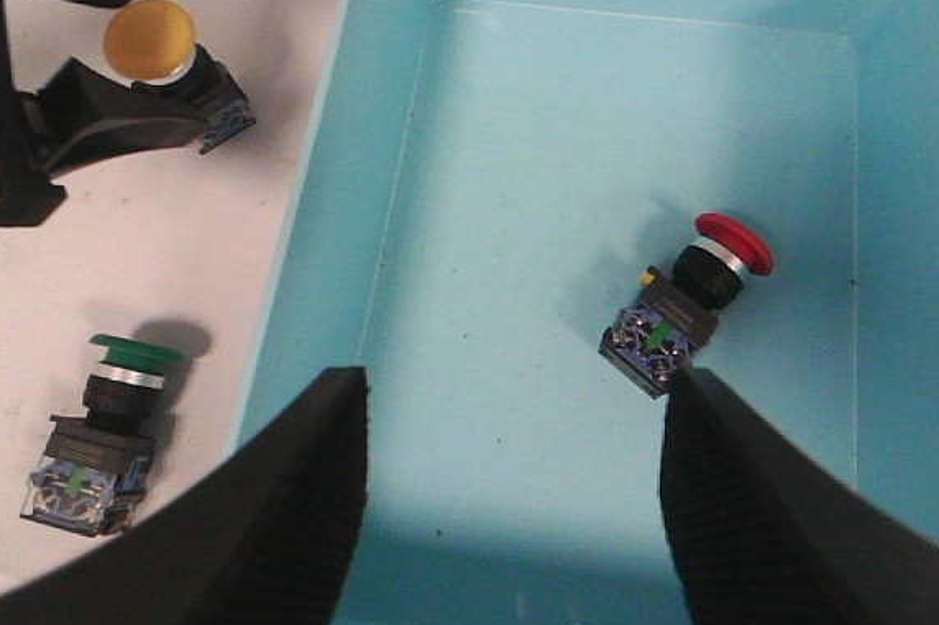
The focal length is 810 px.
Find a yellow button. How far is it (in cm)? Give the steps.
Position in the image: (148, 38)
Edge pixels: (104, 40), (194, 40)
Span in pixels = 194 - 104 = 90 px
True span: about 3.7 cm
Distance = focal length * true span / span in pixels = 810 * 3.7 / 90 = 33.3 cm
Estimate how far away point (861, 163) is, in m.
0.38
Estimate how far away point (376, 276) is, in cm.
37.4
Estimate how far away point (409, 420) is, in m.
0.35
